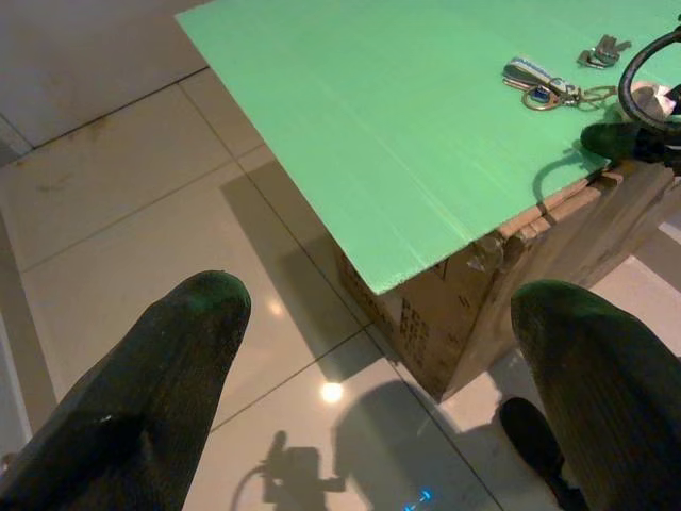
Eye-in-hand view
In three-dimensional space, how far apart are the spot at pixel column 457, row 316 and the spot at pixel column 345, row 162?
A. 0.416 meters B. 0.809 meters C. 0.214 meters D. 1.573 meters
C.
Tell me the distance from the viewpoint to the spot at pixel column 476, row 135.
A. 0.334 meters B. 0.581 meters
A.
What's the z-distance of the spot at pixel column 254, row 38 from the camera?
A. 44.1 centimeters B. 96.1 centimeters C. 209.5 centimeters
A.
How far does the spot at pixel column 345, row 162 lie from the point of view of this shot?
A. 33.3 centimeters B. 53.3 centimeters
A.
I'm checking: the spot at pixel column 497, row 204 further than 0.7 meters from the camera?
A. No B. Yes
A.
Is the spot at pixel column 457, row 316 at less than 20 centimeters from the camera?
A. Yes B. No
B.
